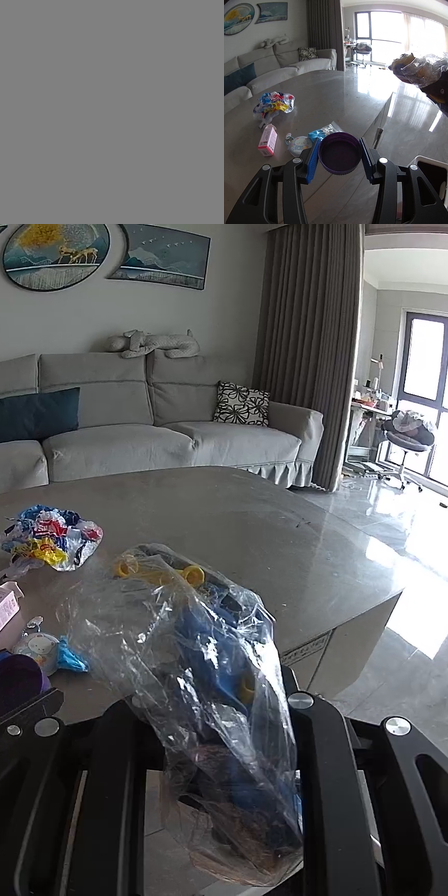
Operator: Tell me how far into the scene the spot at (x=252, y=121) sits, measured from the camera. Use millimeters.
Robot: 291 mm.
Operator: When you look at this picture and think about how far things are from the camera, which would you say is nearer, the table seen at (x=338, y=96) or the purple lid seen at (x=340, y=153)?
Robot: The purple lid.
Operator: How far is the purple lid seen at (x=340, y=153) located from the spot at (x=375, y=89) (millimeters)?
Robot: 407 mm.
